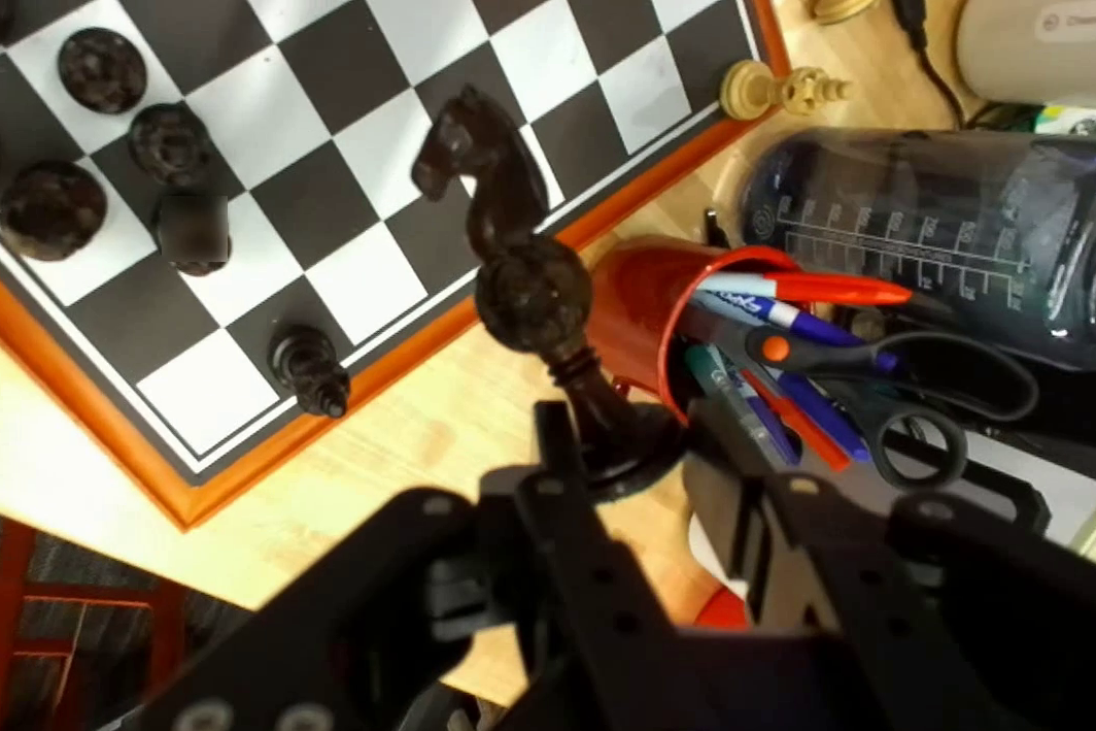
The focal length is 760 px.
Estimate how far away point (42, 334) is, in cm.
29.1
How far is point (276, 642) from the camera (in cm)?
8.9
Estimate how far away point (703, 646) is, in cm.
9.2
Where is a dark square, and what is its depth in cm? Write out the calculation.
Pixel: (339, 55)
Edge pixels: (305, 89), (386, 41)
Apparent size = √((386 - 305)² + (89 - 41)²) = 94 px
Actual size ≈ 3.8 cm
Distance = focal length · actual size / apparent size = 760 · 3.8 / 94 = 30.7 cm
